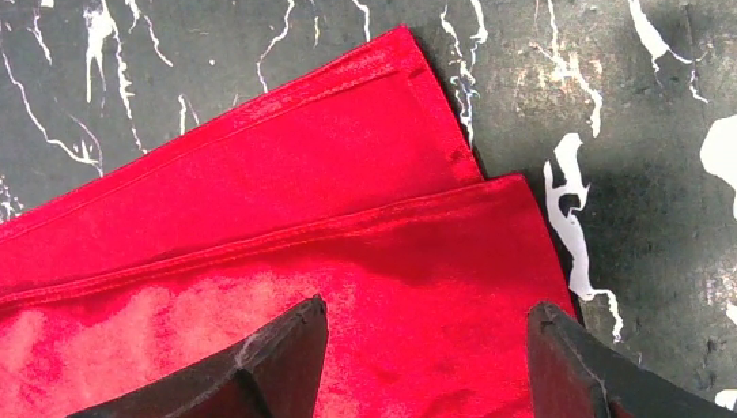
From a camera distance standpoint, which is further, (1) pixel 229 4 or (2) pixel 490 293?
(1) pixel 229 4

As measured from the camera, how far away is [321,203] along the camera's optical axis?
0.692 feet

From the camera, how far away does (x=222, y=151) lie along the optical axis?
0.738ft

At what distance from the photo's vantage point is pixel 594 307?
178mm

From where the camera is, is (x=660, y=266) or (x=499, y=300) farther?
(x=499, y=300)

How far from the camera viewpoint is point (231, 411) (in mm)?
87

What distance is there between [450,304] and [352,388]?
0.055 meters

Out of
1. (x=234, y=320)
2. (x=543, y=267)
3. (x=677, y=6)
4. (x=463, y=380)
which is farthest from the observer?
(x=234, y=320)

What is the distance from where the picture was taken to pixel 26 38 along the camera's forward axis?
0.256 meters

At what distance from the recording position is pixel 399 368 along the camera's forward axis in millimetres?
212

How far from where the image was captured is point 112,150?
0.820ft

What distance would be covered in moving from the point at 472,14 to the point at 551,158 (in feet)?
0.160

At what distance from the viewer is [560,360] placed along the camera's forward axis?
0.319 ft

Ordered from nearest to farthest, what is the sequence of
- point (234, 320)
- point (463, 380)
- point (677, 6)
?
point (677, 6)
point (463, 380)
point (234, 320)

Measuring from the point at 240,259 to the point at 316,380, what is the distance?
10.1 centimetres

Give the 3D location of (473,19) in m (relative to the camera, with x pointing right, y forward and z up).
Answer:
(0.032, 0.176, 0.056)

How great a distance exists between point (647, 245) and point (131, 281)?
205mm

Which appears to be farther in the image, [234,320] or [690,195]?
[234,320]

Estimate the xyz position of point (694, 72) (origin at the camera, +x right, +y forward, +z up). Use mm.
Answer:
(89, 152, 37)

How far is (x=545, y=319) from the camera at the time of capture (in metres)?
0.122

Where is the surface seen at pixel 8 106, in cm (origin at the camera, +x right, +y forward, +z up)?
(-14.7, 26.9, 4.2)

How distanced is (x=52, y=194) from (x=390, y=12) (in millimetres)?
172

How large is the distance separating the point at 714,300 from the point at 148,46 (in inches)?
8.34
